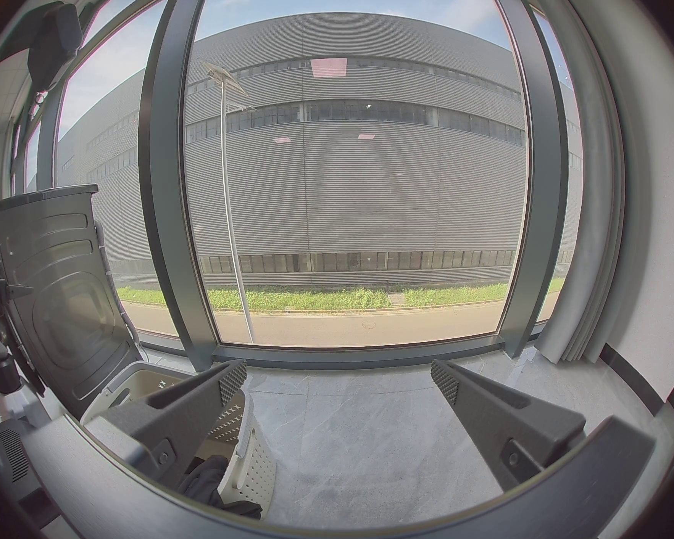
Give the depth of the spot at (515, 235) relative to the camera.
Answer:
Approx. 0.712 metres.
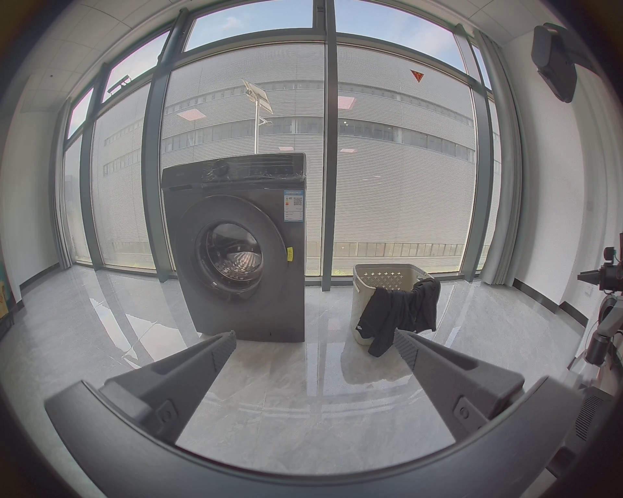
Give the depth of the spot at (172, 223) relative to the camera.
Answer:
Approx. 0.565 metres.
